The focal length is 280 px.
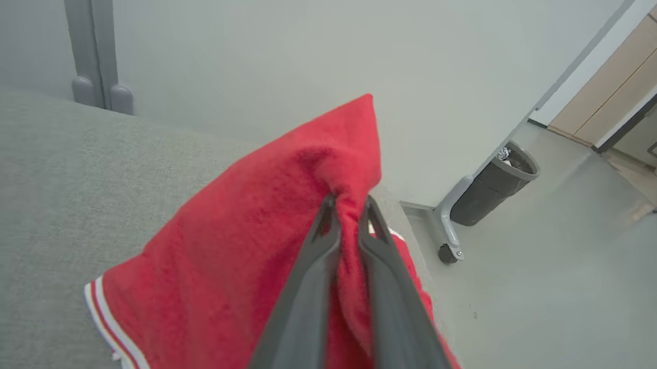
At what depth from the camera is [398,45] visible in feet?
1.919

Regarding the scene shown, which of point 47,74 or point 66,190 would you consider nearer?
point 66,190

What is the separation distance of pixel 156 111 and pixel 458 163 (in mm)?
831

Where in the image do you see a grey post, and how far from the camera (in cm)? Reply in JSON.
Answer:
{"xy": [92, 37], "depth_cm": 51.3}

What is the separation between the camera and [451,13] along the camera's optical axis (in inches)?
21.79

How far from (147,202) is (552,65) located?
895 millimetres

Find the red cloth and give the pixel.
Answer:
[228,258]

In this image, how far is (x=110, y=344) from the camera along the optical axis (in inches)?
7.08

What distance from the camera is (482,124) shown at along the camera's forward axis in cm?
76.9

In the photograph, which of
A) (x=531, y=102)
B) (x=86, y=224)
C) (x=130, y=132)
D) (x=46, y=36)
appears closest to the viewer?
(x=86, y=224)

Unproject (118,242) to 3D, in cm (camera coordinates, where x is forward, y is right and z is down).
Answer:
(22.5, -16.7, 4.6)

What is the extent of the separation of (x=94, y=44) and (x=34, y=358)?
1.919 feet

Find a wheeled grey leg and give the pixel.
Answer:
(445, 230)

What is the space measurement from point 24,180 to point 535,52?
90.8 centimetres

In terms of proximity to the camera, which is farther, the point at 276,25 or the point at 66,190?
the point at 276,25

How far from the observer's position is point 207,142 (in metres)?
0.359

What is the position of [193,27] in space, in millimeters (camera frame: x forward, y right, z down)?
(518, -253, -294)

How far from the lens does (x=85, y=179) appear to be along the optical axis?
0.250 meters

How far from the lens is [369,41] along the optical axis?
1.871 feet

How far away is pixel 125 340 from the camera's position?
0.584ft

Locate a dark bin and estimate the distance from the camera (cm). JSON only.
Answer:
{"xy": [494, 185], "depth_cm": 100.8}
